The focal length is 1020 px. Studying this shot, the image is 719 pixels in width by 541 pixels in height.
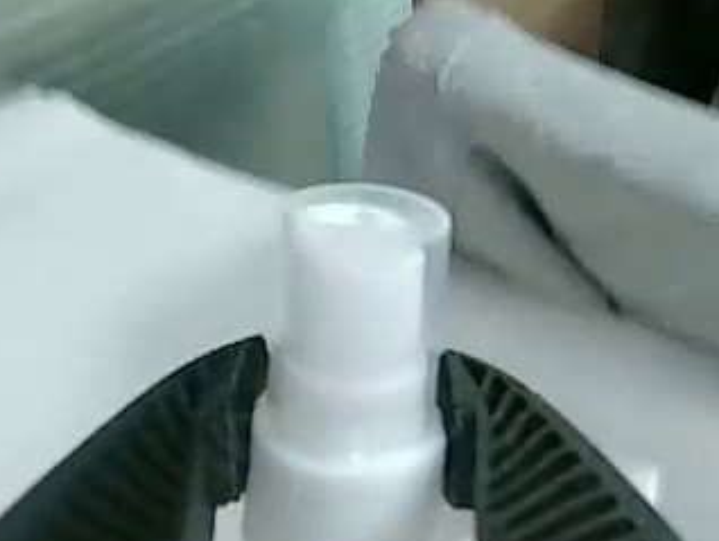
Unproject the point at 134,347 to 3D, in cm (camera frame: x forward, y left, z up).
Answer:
(53.0, 11.6, -3.9)

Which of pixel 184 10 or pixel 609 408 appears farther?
pixel 184 10

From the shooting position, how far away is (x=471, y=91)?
0.395 metres

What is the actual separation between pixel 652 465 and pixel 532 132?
0.562ft

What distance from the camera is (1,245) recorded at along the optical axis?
59.4 cm

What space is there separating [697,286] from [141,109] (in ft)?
1.917

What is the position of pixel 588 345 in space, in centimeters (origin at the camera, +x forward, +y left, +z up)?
(51.8, -11.7, -3.8)

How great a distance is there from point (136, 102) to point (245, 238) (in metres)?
0.331

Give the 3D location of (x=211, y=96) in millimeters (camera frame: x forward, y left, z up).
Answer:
(947, 139, 163)

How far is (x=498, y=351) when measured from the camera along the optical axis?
1.694 feet

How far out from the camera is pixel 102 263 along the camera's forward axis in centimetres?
58.0

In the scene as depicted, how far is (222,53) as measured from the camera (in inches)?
36.97

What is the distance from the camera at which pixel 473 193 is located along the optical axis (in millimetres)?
443

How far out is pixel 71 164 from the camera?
652 mm

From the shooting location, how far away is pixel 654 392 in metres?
0.494

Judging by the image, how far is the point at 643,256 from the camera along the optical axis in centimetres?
41.4

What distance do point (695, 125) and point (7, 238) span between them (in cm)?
39.8

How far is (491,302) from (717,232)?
0.593 ft

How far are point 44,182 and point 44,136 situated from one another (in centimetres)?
5.1

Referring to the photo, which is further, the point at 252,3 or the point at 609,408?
the point at 252,3
